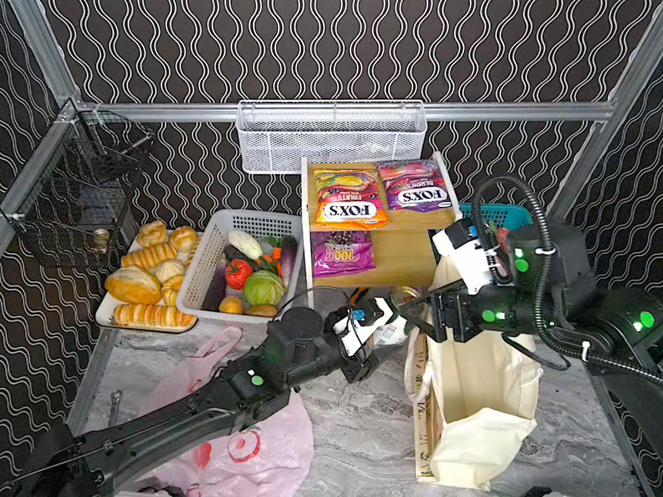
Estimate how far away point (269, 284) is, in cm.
101.7
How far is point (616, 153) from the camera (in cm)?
96.1
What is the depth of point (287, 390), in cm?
57.1
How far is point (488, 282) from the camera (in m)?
0.546
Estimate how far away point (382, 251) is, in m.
0.963
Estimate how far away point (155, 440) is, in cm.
46.4
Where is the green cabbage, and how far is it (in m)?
(264, 288), 1.009 m
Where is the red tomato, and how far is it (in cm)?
(237, 271), 107.2 cm
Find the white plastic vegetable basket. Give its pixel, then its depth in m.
(243, 266), 1.078 m
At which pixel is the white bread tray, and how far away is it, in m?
(106, 314), 1.059 m
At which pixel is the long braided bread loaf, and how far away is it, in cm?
(126, 314), 102.9 cm
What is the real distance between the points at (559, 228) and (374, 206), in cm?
38.6
